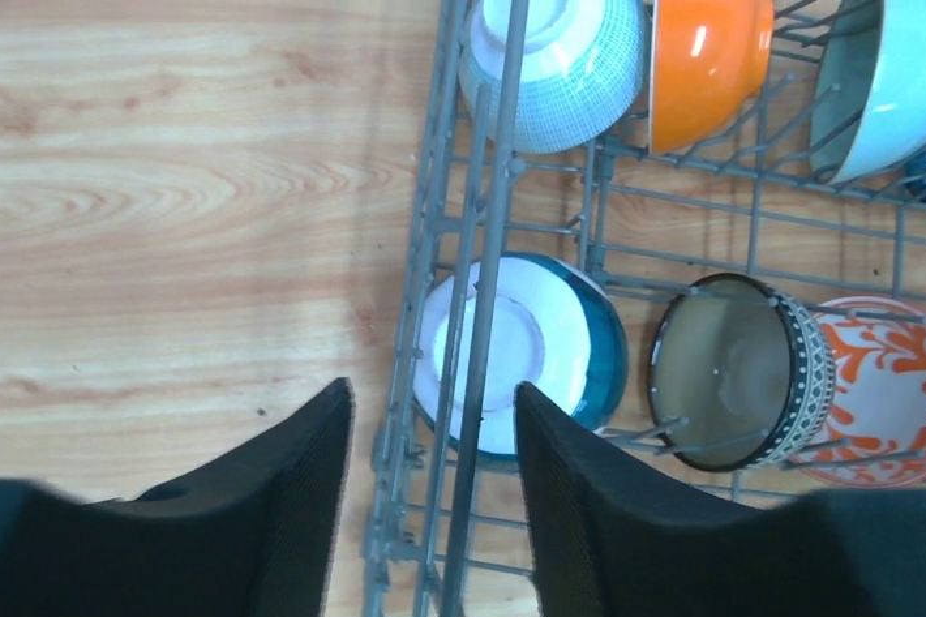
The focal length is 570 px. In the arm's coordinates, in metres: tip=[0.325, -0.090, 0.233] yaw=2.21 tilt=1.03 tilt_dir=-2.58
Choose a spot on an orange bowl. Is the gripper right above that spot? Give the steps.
Orange bowl: pixel (714, 33)
Spot straight below the gripper: (395, 397)
Offset right in the image ≈ 0.150 m
Offset up in the image ≈ 0.182 m
Image right, in the arm's axes = (cos(yaw), sin(yaw)) = (cos(2.21), sin(2.21)) = (-0.597, 0.803)
Image up, in the arm's axes = (-sin(yaw), cos(yaw)) = (-0.803, -0.597)
Move = offset right × image right + offset up × image up = 0.150 × (-0.597, 0.803) + 0.182 × (-0.803, -0.597) = (-0.236, 0.012) m
Target = tip + move = (0.325, -0.090) + (-0.236, 0.012) = (0.089, -0.078) m
Distance to move = √((-0.236)² + 0.012²) = 0.236 m
Lined up (within 0.02 m)? 0.236 ≥ 0.02, so no
